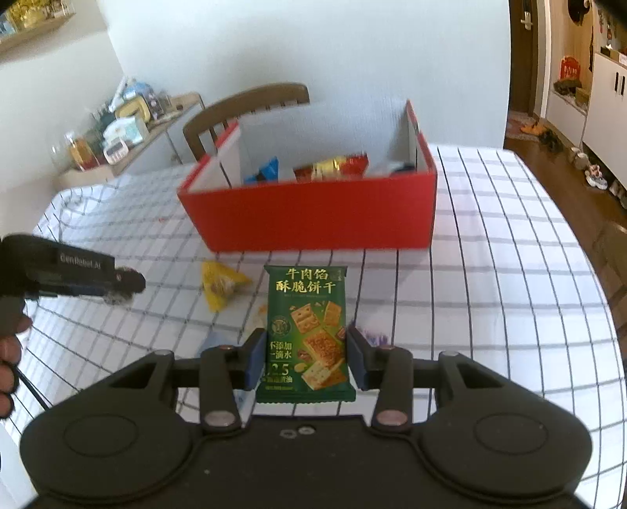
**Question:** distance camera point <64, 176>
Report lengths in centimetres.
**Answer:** About 67.6 centimetres

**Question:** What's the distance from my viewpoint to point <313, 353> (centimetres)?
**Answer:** About 13.6 centimetres

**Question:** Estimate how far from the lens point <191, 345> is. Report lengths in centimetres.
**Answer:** About 30.2 centimetres

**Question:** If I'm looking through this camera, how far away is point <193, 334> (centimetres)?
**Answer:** About 31.0 centimetres

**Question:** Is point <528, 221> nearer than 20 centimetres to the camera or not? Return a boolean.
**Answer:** False

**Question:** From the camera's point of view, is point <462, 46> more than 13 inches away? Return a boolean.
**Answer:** True

